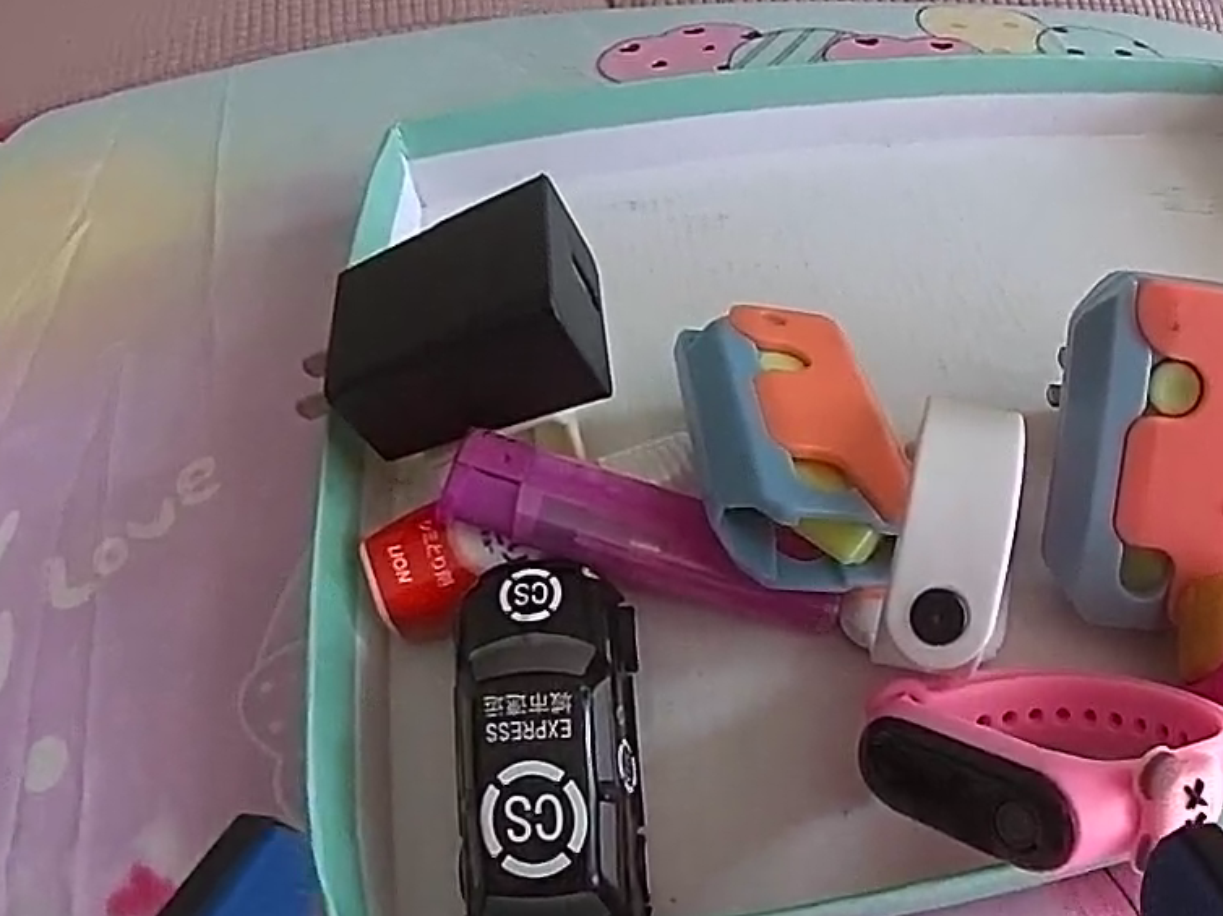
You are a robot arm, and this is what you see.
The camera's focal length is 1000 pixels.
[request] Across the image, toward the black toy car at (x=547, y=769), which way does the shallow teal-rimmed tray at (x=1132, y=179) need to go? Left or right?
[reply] left
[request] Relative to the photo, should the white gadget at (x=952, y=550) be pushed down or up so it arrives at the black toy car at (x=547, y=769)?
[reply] down
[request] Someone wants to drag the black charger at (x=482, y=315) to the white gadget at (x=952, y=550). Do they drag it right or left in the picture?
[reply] right
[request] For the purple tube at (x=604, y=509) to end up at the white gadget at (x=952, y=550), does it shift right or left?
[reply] right
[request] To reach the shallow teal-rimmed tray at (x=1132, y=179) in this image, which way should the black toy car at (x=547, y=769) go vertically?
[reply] up
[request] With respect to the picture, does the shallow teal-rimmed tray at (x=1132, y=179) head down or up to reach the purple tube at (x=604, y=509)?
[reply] down
